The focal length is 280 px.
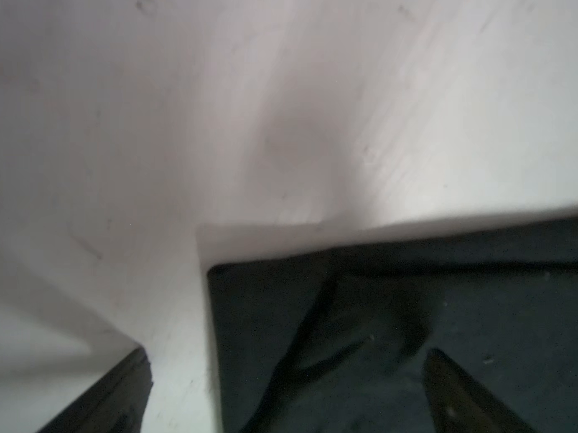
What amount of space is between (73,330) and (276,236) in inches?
2.43

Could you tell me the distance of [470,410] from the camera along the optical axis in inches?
2.95

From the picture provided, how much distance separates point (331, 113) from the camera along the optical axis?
0.062 m

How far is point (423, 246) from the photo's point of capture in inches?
3.43

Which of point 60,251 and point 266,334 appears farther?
point 266,334

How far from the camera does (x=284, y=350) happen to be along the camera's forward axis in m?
0.092

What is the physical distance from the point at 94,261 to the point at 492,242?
0.380ft

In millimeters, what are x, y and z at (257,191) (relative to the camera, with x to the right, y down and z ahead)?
(-8, -6, 67)

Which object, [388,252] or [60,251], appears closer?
[60,251]

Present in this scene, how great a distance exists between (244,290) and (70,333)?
5.0 cm

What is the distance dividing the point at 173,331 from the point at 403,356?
7.7cm

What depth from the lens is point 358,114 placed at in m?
0.063

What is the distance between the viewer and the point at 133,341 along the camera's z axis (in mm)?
85

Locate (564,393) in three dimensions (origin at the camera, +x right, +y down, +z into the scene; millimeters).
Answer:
(126, 75, 134)

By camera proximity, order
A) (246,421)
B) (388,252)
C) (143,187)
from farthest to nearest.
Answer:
1. (246,421)
2. (388,252)
3. (143,187)

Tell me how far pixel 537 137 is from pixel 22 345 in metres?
0.150

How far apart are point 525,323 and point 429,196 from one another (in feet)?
0.235

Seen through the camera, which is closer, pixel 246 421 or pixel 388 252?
pixel 388 252

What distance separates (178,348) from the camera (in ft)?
0.296

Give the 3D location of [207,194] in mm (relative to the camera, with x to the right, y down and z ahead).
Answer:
(-19, -5, 65)

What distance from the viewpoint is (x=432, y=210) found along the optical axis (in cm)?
8.2

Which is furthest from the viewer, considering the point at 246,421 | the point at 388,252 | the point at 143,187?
the point at 246,421

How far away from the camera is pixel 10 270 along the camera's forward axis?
0.214ft
